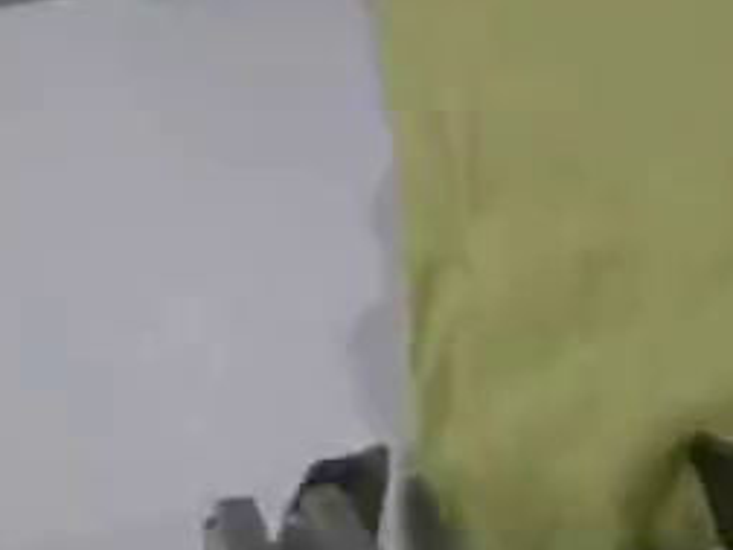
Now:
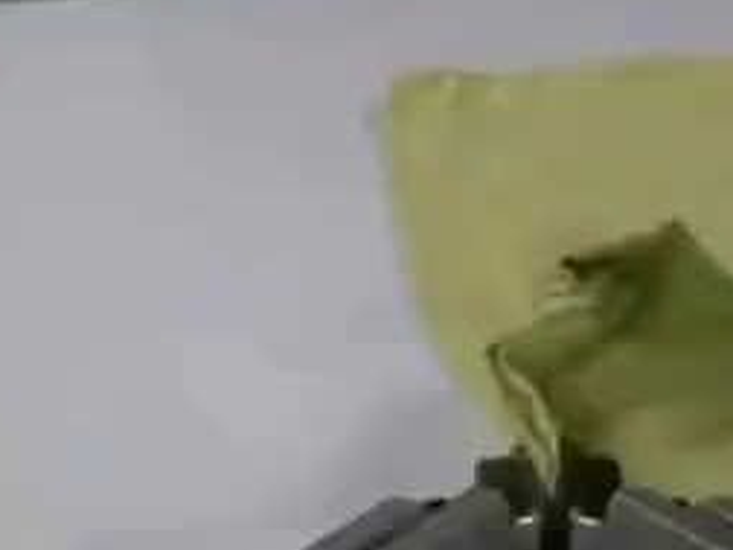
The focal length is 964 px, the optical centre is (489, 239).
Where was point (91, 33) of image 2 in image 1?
[61, 34]
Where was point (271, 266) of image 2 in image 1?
[241, 235]
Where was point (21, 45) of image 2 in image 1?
out of view
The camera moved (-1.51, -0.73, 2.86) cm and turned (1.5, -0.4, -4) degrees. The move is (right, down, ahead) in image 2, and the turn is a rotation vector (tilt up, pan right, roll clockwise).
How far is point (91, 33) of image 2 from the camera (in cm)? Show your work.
In image 1: (61, 34)
Lens distortion: small
Without the rotation = (61, 34) rotated by (-1.5, 0.4, 4) degrees = (86, 32)
Disparity in x = 86 − 91 = -5 px, too small to triangulate
Depth by eye ≈ 48.5 cm
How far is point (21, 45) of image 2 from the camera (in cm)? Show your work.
In image 1: out of view, so can't triangulate
Depth by eye ≈ 48.1 cm
